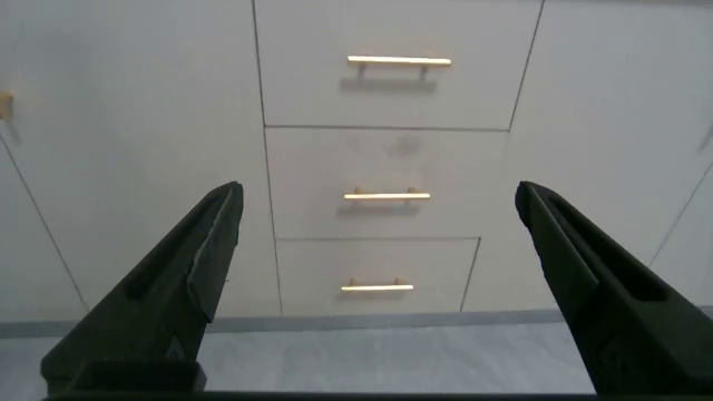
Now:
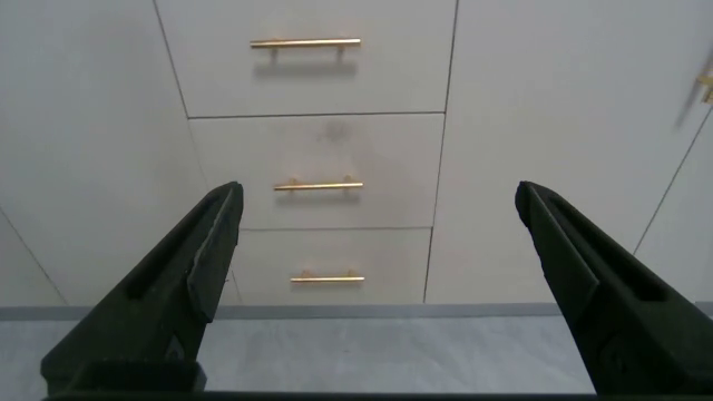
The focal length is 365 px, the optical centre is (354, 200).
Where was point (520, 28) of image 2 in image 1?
[584, 59]
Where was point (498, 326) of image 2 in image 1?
[525, 333]
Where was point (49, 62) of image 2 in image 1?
[135, 66]
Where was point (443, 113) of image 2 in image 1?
[507, 131]
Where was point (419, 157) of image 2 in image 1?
[479, 171]
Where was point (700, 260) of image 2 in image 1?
[705, 268]
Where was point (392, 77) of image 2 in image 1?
[468, 97]
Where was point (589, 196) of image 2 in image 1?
[620, 210]
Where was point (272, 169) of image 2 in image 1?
[340, 180]
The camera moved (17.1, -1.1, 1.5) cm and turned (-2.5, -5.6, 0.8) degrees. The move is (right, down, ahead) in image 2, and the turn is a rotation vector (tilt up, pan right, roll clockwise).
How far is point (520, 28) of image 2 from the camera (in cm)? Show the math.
In image 1: (584, 59)
Lens distortion: small
Corrected for the turn = (584, 59) rotated by (2.5, 5.6, -0.8) degrees = (640, 26)
Shift in x = 640 - 520 = 120 px
Pixels from centre = 640 - 354 = 286 px
Depth = (focal length * move right - pixels from centre * move ahead) / shift = (365 * 17.1 - 286 * 1.5) / 120 = (6241.5 - 429) / 120 = 5812.5 / 120 = 48.4 cm
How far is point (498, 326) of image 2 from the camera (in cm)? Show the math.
In image 1: (525, 333)
Lens distortion: small
Corrected for the turn = (525, 333) rotated by (2.5, 5.6, -0.8) degrees = (570, 319)
Shift in x = 570 - 498 = 72 px
Pixels from centre = 570 - 354 = 216 px
Depth = (focal length * move right - pixels from centre * move ahead) / shift = (365 * 17.1 - 216 * 1.5) / 72 = (6241.5 - 324) / 72 = 5917.5 / 72 = 82.2 cm
